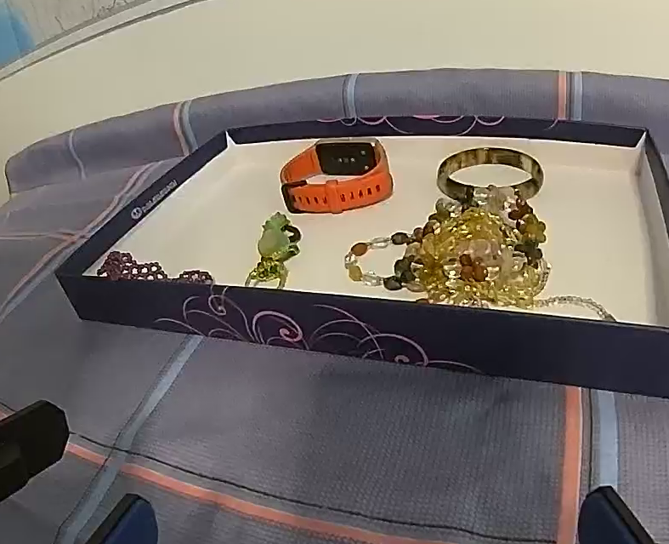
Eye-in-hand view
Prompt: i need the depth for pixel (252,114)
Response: 439 millimeters

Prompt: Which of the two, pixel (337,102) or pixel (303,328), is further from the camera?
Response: pixel (337,102)

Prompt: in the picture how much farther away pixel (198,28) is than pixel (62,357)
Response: 189 millimeters

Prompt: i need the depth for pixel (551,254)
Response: 230 millimeters

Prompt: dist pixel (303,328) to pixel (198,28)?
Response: 359 millimeters

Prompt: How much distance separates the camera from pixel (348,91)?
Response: 402 millimeters

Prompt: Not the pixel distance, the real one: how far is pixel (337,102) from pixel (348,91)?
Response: 14 millimeters

